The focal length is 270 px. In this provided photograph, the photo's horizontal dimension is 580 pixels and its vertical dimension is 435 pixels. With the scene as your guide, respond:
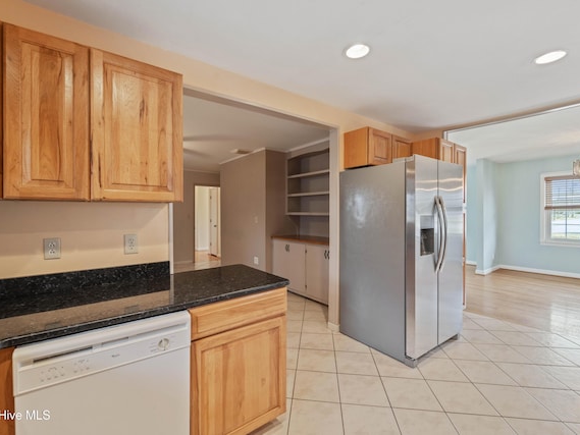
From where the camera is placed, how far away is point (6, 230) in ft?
4.62

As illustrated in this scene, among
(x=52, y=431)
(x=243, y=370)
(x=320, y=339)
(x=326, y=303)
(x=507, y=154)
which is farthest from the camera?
(x=507, y=154)

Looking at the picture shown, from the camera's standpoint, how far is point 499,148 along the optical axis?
480 cm

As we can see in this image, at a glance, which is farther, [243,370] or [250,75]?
[250,75]

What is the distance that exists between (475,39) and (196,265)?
6265mm

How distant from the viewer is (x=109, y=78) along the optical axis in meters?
1.41

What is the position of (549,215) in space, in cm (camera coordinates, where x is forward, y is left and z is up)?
(564, -527, 4)

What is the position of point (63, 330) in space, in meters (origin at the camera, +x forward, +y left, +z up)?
(1.02, 0.88, -0.44)

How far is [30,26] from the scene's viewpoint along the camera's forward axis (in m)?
1.42

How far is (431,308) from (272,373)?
5.35 feet

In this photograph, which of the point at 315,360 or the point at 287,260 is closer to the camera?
the point at 315,360

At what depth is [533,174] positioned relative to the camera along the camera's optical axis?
576 centimetres

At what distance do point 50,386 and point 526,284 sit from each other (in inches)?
255

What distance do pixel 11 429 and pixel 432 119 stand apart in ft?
13.5

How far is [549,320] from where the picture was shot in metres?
3.36

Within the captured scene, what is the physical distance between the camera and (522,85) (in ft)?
7.95

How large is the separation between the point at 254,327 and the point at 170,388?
494 mm

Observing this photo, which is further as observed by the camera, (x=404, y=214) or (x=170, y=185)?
(x=404, y=214)

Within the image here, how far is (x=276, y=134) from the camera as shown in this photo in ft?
12.9

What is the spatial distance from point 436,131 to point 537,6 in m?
2.29

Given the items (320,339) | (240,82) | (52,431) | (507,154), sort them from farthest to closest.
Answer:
(507,154) > (320,339) > (240,82) > (52,431)

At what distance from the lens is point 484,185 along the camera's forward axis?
5.76 meters

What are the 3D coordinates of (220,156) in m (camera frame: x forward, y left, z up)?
(5.35, 1.38, 1.22)
